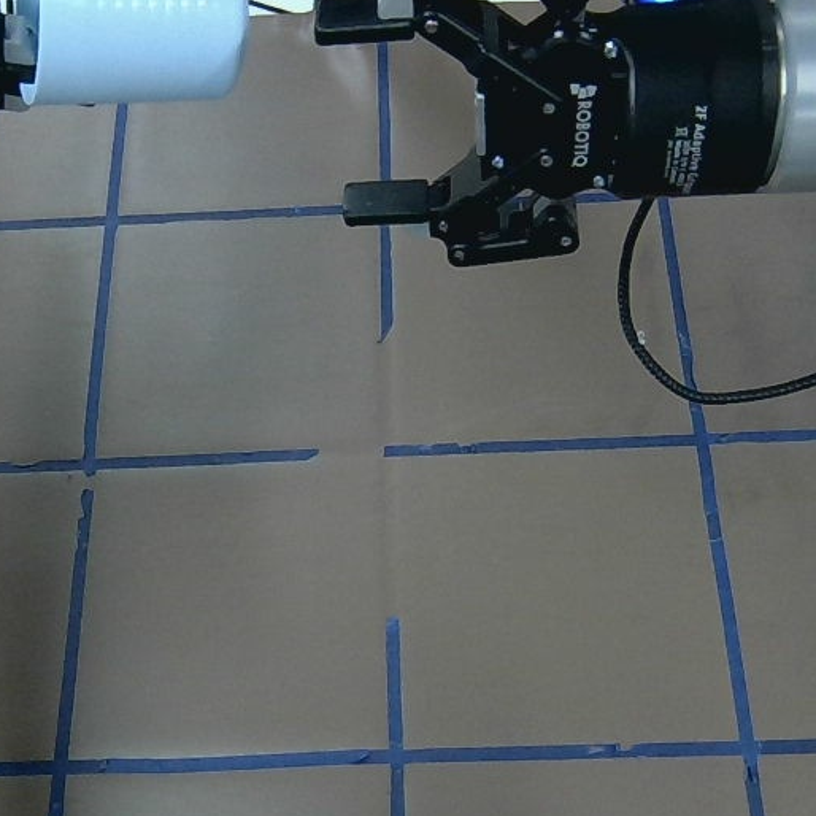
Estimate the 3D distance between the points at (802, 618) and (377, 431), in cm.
35.0
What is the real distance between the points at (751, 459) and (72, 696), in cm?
54.8
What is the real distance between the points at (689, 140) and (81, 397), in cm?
61.6
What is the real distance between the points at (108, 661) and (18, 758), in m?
0.092
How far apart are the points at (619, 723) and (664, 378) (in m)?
0.283
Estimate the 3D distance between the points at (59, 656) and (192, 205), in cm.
41.7
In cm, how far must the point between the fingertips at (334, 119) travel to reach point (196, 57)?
6.1
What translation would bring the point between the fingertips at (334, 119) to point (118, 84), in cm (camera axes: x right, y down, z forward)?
-8.5, -0.7, -2.1
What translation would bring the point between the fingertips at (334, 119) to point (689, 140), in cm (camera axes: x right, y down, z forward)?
13.5, 2.1, -4.3
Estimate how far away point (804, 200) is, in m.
0.956
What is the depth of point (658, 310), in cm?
92.6
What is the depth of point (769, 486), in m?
0.859
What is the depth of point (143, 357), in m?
0.934
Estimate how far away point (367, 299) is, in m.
0.944
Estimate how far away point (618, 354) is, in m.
0.903
